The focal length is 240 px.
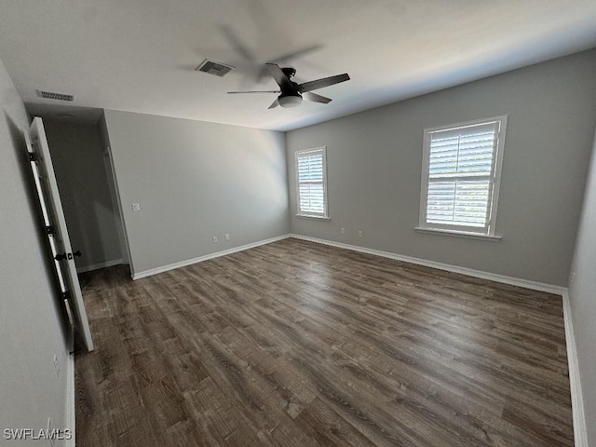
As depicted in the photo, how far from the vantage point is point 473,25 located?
1.93 metres

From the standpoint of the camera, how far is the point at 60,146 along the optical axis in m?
4.12

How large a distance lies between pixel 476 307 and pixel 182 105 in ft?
15.0

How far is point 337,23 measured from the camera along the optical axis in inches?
72.0

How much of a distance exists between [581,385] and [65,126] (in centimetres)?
695

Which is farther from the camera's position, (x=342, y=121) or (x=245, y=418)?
(x=342, y=121)

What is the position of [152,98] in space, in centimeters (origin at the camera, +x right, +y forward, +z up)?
(-191, 314, 164)

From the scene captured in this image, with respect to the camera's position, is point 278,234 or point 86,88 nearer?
point 86,88

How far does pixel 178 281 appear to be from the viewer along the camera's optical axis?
12.3ft

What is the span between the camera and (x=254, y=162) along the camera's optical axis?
5336 millimetres

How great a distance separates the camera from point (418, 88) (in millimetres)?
3318

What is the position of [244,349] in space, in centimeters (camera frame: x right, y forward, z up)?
(-48, 217, -114)

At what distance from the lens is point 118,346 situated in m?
2.28

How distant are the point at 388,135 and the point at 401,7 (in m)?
2.48

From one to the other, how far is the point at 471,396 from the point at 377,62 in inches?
118

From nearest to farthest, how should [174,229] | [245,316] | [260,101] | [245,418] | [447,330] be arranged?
[245,418] < [447,330] < [245,316] < [260,101] < [174,229]

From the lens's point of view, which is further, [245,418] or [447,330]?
[447,330]

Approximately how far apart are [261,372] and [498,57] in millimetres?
3778

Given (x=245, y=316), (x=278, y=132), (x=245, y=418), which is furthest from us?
(x=278, y=132)

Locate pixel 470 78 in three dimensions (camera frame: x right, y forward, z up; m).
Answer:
(2.17, 3.02, 1.82)

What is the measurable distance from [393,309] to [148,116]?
4.55 meters

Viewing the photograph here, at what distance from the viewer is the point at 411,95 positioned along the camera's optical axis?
3.58m

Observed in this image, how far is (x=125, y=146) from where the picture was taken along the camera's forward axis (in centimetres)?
370
